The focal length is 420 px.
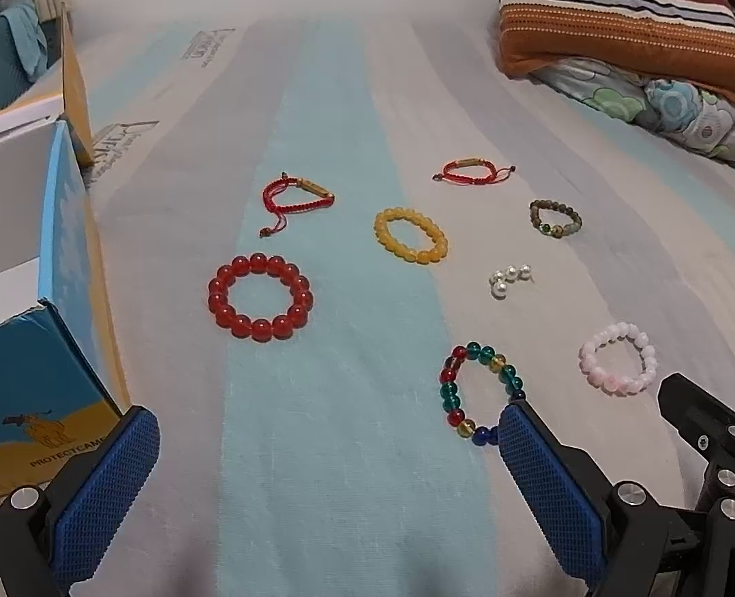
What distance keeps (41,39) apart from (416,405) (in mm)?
1358

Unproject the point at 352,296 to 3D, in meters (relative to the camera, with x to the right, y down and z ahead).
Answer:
(-0.011, -0.001, 0.293)

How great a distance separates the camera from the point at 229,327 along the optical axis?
0.26 meters

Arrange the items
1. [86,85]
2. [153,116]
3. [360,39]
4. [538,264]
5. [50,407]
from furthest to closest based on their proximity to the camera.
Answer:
[360,39] > [86,85] > [153,116] > [538,264] > [50,407]

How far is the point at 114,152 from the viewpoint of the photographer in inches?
17.95

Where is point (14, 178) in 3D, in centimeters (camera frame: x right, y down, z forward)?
(-28.5, -9.9, 24.1)

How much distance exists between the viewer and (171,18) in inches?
37.46

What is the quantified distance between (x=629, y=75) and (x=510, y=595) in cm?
99.6

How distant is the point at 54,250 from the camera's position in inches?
5.55

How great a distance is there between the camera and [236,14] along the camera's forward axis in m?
0.99

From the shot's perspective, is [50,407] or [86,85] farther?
[86,85]

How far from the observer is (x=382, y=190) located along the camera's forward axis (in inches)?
15.77

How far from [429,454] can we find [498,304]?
0.13 metres

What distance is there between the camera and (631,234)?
395 mm

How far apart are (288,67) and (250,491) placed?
77.6 centimetres

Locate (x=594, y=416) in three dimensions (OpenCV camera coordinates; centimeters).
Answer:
(15.1, 7.7, 23.9)

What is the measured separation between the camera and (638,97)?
2.392 feet

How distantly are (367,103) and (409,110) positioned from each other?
0.216 feet

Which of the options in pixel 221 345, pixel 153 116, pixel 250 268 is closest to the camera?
pixel 221 345

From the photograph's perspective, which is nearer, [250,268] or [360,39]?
[250,268]

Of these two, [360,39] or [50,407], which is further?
[360,39]

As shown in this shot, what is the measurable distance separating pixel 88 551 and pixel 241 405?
17.1 cm

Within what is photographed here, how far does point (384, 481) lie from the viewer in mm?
207
